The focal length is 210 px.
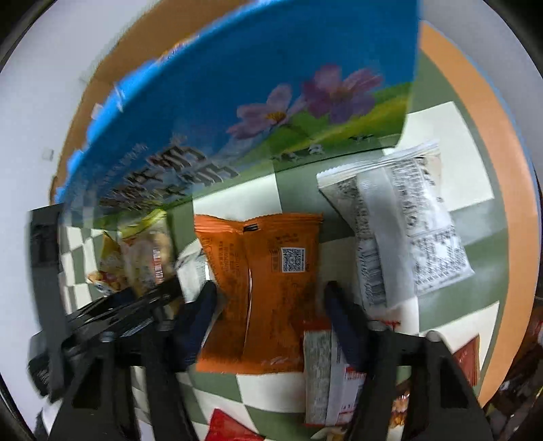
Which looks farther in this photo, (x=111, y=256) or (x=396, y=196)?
(x=111, y=256)

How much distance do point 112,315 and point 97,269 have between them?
226 millimetres

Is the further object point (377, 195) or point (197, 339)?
point (377, 195)

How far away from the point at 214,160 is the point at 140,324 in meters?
0.107

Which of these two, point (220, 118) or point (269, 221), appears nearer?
point (220, 118)

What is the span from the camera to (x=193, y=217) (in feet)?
0.571

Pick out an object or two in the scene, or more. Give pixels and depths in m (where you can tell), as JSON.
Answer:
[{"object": "green-and-white checked cloth", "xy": [451, 136]}, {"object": "orange pack", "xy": [261, 288], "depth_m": 0.114}, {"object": "blue box wall", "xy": [272, 78], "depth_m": 0.057}]

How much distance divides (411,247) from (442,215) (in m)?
0.029

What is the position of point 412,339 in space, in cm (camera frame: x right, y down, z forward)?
(5.7, 4.4, 6.1)

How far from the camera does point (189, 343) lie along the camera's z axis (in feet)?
0.229

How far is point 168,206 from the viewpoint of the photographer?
0.176 meters

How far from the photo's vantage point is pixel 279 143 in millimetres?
103

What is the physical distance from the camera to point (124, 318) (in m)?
0.091

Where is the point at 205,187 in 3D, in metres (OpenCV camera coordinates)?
(-0.047, -0.031, 0.149)

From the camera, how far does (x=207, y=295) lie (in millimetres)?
99

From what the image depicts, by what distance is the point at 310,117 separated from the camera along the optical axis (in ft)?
0.271

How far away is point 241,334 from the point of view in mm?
112

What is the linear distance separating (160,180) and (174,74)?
0.280ft
